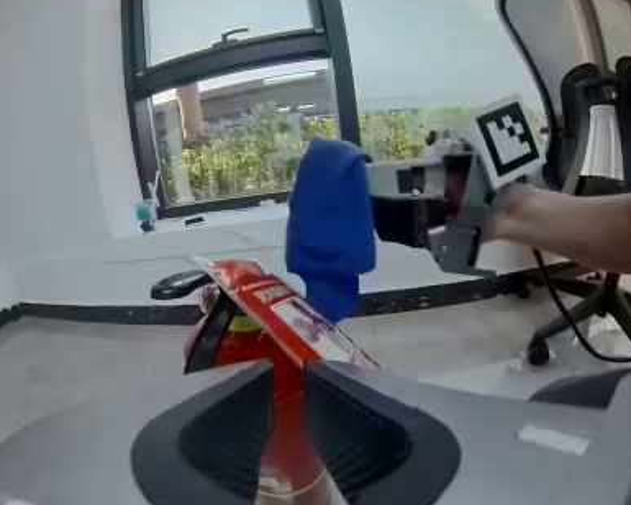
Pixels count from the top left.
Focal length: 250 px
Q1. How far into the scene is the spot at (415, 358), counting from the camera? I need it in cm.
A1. Roughly 67.1 cm.

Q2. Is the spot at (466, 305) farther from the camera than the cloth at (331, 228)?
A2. Yes.

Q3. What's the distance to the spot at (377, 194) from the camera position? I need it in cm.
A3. Roughly 21.4 cm.

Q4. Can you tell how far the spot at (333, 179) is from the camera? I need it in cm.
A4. Roughly 19.9 cm.

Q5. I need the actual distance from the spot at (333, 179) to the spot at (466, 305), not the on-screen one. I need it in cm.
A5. Roughly 90.5 cm.

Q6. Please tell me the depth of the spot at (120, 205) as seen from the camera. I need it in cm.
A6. Roughly 79.9 cm.

